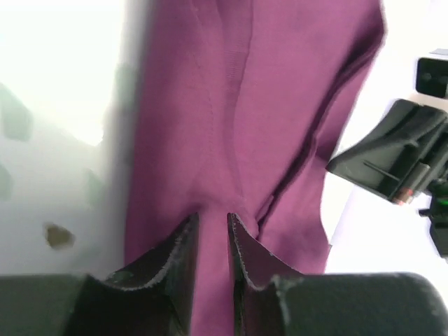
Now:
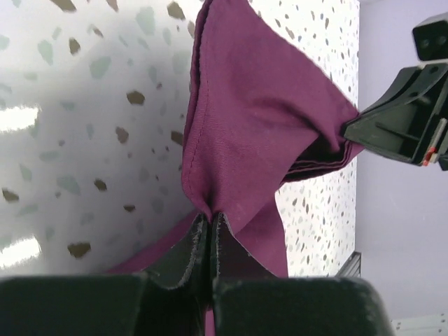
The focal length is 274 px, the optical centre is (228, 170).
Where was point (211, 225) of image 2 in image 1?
on the gripper
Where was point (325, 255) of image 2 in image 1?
hidden
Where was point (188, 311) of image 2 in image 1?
on the gripper
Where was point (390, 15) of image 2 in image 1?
out of view
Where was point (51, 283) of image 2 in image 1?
on the gripper
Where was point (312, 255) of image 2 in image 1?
hidden
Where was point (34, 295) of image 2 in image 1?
on the gripper
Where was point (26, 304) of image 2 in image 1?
on the gripper
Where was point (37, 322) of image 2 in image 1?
on the gripper
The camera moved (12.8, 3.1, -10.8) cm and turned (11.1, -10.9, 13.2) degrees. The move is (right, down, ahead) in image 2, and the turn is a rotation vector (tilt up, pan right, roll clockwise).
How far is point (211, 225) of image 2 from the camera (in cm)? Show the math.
In image 1: it moves with the camera, so can't triangulate
Depth by eye ≈ 12.3 cm
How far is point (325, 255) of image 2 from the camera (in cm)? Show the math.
In image 1: hidden, so can't triangulate
Depth by eye ≈ 67.1 cm
